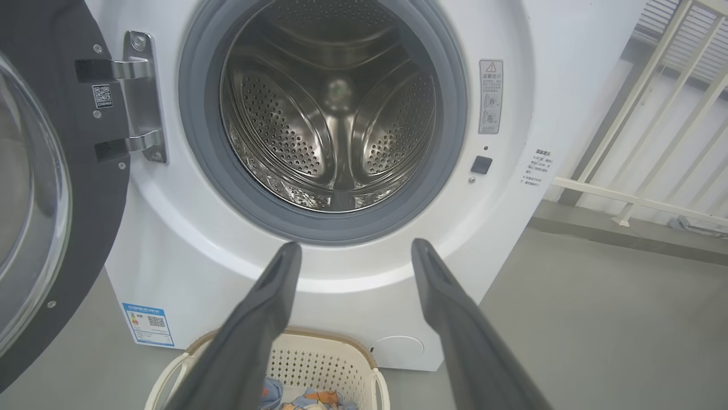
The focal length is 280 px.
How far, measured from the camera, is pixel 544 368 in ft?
2.028

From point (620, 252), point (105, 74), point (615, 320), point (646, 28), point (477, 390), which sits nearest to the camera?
point (477, 390)

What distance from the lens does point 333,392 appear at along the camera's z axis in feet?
1.439

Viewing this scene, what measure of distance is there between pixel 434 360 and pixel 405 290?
204 millimetres

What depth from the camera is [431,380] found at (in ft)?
1.781

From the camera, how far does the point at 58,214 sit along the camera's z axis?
21.8 centimetres

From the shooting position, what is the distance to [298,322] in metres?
0.446

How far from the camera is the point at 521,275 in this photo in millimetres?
922

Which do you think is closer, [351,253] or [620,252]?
[351,253]

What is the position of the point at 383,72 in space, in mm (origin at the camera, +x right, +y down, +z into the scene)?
(40, -244, 538)

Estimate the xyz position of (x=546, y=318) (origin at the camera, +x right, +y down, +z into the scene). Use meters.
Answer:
(0.509, 0.331, 0.764)

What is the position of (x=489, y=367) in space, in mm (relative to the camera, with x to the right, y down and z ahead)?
(29, 38, 62)

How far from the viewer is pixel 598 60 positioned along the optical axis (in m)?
0.276

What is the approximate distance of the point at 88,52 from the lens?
210mm

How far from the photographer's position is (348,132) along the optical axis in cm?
61.6

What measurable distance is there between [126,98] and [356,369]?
461 millimetres

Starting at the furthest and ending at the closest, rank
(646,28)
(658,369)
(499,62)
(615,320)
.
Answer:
(646,28) → (615,320) → (658,369) → (499,62)

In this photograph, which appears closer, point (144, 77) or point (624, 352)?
point (144, 77)

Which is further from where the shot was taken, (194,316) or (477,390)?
(194,316)

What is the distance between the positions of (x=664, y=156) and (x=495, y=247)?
1.405 m

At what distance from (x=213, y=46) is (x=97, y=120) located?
0.120m

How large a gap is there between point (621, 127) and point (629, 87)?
208mm

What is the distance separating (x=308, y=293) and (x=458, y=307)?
374 millimetres
